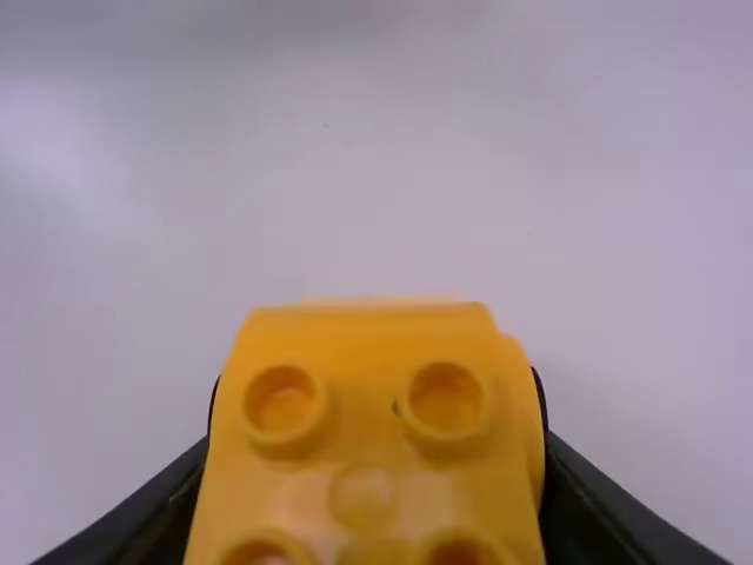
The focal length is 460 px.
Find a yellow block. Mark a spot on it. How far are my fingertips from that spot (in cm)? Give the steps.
Where the fingertips would meet: at (381, 457), depth ≈ 9.5 cm
Yellow block: at (378, 436), depth ≈ 6.7 cm
Ahead = object depth − fingertip depth = 6.7 − 9.5 = -2.8 cm
Right of the fingertips ≈ -0.1 cm
Down from the fingertips ≈ -1.3 cm
Total distance = √(ahead² + right² + down²) = √((-2.8)² + (-0.1)² + (-1.3)²) = 3.1 cm
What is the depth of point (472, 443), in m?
0.065
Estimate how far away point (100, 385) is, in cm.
12.0
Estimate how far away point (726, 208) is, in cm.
14.3
